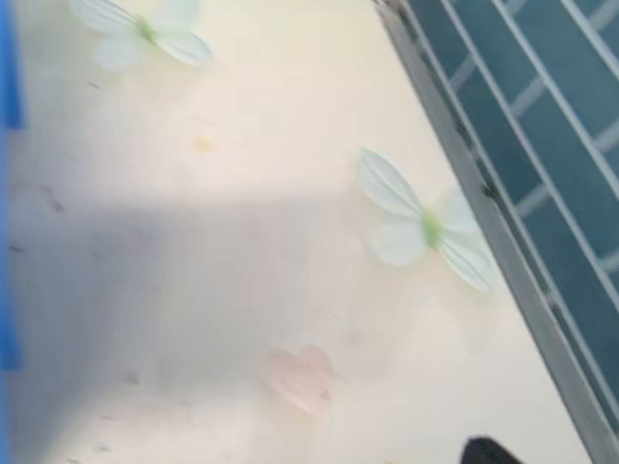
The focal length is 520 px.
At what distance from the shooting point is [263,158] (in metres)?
0.357

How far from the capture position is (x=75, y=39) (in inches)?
13.28

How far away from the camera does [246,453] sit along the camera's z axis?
0.268 meters

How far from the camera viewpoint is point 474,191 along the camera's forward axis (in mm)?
423

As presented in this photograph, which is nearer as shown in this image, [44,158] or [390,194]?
[44,158]

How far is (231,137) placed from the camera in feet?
1.159

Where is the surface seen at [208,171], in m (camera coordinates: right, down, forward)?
(-0.067, -0.037, 0.334)

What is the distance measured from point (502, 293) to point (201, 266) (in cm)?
20.1

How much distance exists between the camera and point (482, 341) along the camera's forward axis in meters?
0.357

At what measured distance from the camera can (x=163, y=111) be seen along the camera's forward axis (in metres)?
0.341

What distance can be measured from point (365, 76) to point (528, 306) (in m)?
0.194

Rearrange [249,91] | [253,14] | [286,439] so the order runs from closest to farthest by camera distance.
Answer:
[286,439] < [249,91] < [253,14]

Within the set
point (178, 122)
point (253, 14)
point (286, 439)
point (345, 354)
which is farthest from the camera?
point (253, 14)

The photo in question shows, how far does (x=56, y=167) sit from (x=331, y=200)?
182 millimetres

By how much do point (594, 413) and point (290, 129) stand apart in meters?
0.252

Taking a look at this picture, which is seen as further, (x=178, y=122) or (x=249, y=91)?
(x=249, y=91)

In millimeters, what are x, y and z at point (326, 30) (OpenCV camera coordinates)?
(13, -162, 443)

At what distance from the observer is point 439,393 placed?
32.8cm

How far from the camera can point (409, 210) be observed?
1.262 ft

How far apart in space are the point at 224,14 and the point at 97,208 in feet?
0.661

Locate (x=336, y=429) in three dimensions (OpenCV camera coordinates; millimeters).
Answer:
(10, 94, 293)

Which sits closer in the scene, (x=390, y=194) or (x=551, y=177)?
(x=390, y=194)

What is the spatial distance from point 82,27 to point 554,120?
359 mm
